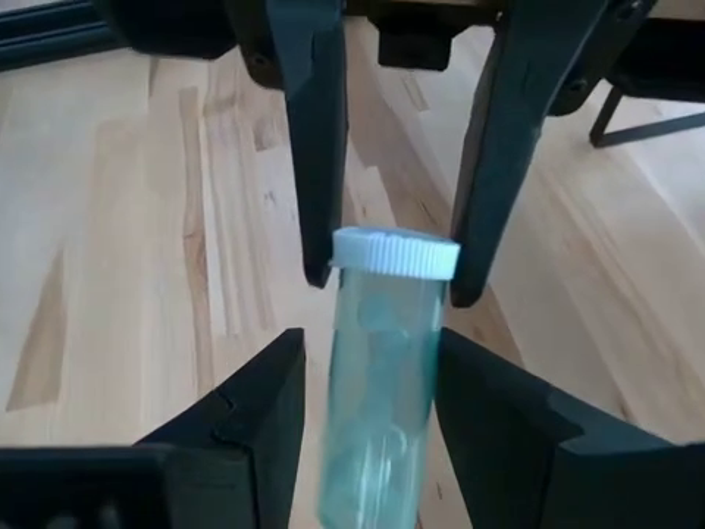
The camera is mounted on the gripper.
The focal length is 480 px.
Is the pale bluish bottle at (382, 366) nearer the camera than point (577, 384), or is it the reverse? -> The pale bluish bottle at (382, 366)
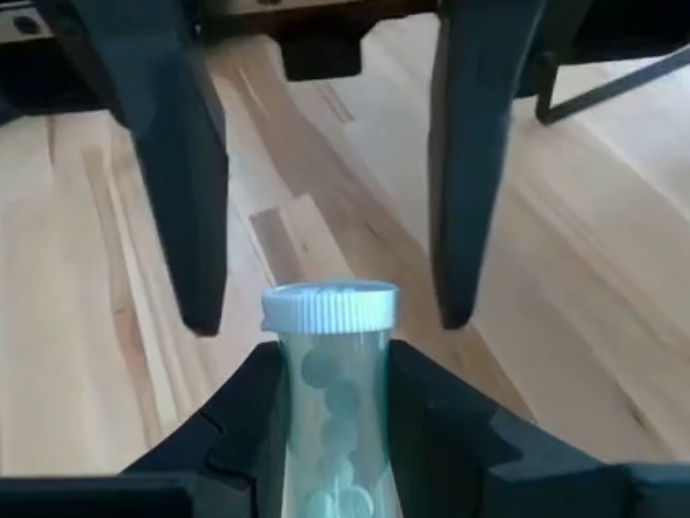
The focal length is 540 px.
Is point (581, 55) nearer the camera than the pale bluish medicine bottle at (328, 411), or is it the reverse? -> The pale bluish medicine bottle at (328, 411)
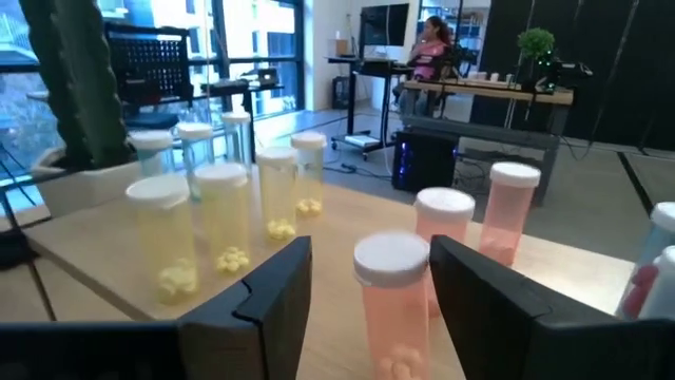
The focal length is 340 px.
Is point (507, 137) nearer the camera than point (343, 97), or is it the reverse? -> Point (507, 137)
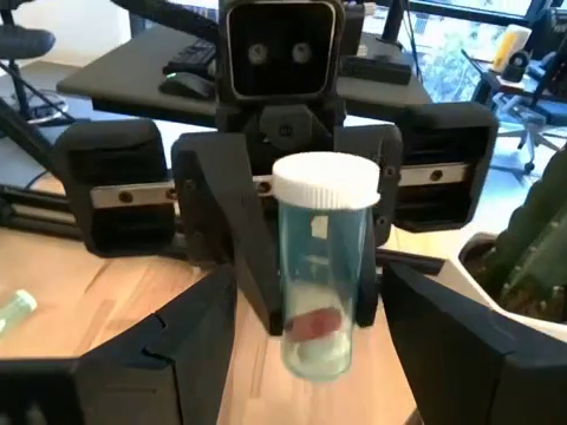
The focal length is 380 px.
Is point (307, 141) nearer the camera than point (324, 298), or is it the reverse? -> Point (324, 298)
